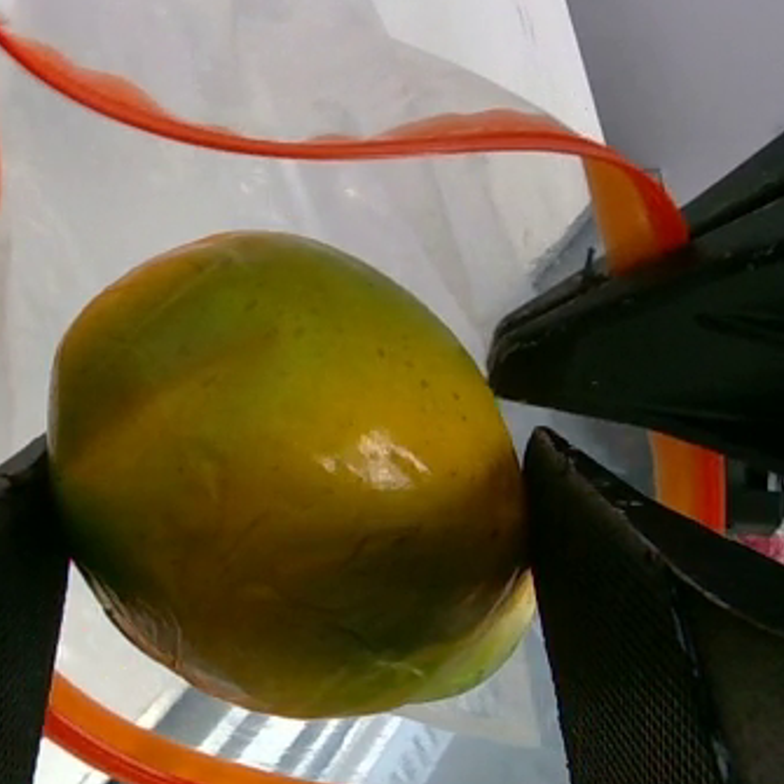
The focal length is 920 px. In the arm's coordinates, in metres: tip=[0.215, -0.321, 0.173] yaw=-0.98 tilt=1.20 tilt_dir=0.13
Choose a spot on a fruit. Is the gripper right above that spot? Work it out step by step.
Fruit: at (289, 473)
Going straight down, the gripper lands at: (298, 435)
Gap right in the image ≈ -0.032 m
Gap up in the image ≈ -0.004 m
Image right, in the arm's axes = (cos(yaw), sin(yaw)) = (cos(-0.98), sin(-0.98)) = (0.557, -0.830)
Image up, in the arm's axes = (-sin(yaw), cos(yaw)) = (0.830, 0.557)
Move = gap right · image right + gap up · image up = -0.032 · (0.557, -0.830) + (-0.004) · (0.830, 0.557) = (-0.021, 0.024) m
Goal = tip + move = (0.215, -0.321) + (-0.021, 0.024) = (0.194, -0.297) m
Distance to move = √((-0.021)² + 0.024²) = 0.032 m
Lined up (within 0.02 m)? 0.032 ≥ 0.02, so no
